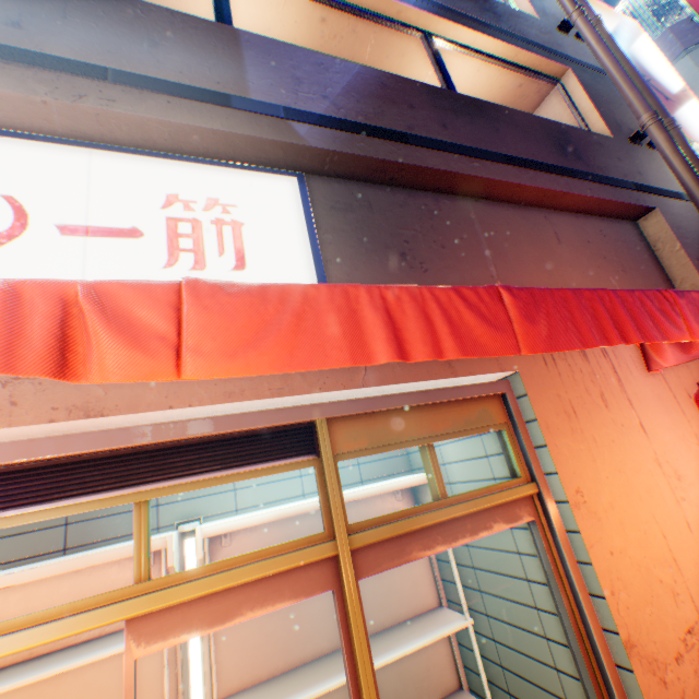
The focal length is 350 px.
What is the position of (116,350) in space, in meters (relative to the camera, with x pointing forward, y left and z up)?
(0.92, 0.61, 0.00)

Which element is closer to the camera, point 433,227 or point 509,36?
point 433,227

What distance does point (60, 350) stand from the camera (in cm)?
89

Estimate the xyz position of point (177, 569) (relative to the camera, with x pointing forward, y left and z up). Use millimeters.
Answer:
(2795, 1376, -1760)

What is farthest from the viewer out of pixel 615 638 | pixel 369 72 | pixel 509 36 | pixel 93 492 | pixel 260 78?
pixel 509 36

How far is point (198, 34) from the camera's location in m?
2.99

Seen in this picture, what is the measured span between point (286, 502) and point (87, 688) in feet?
6.21

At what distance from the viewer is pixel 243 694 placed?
280cm

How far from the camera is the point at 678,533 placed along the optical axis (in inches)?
106

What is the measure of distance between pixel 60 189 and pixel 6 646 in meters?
2.45

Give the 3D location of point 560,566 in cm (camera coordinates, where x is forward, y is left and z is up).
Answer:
(243, -147, -150)

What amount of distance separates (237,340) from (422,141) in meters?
3.43

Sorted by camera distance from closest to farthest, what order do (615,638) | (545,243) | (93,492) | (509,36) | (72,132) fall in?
(93,492)
(615,638)
(72,132)
(545,243)
(509,36)

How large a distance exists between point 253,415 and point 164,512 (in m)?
2.01

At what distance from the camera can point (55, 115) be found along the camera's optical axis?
2.33 meters

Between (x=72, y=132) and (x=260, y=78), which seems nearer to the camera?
(x=72, y=132)

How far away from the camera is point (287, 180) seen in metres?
3.00

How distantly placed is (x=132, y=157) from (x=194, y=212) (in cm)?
60

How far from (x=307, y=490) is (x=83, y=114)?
3.66 meters

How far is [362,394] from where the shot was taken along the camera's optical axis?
7.91 ft

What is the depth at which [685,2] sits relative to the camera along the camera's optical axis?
9.81 meters

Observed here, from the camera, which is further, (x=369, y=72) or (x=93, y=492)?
(x=369, y=72)

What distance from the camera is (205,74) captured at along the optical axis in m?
2.83
